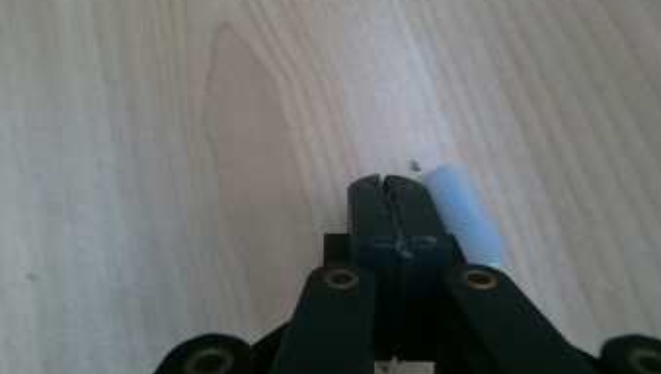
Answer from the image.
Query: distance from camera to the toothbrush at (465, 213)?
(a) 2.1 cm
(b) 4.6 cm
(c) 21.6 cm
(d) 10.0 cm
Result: d
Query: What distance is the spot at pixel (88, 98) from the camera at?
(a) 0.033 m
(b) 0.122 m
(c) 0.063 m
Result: b
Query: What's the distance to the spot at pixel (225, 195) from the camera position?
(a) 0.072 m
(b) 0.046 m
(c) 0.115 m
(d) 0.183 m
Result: c
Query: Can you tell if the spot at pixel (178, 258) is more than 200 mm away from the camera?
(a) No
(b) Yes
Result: a
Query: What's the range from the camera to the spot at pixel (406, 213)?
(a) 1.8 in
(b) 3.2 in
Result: b
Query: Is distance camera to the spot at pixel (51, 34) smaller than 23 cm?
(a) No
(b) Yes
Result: b
